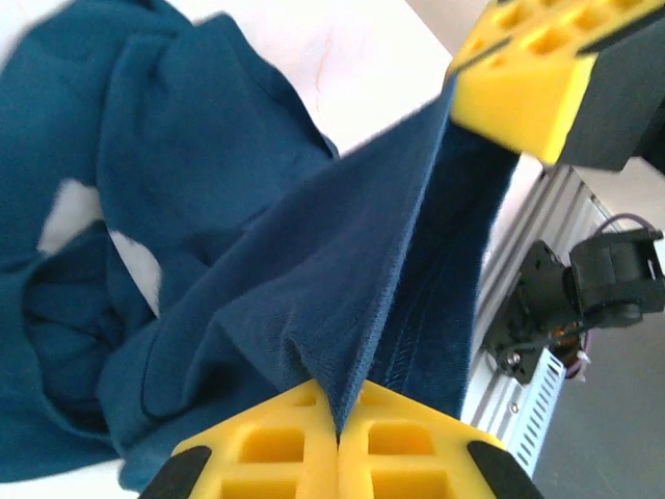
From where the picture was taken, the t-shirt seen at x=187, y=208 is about 0.301 metres away.
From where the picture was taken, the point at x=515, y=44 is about 0.124 metres away.
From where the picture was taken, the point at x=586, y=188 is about 0.674 metres away.
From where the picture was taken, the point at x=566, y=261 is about 0.572 metres away.
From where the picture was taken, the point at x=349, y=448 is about 0.063 metres away.
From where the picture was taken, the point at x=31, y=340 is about 0.217 metres away.
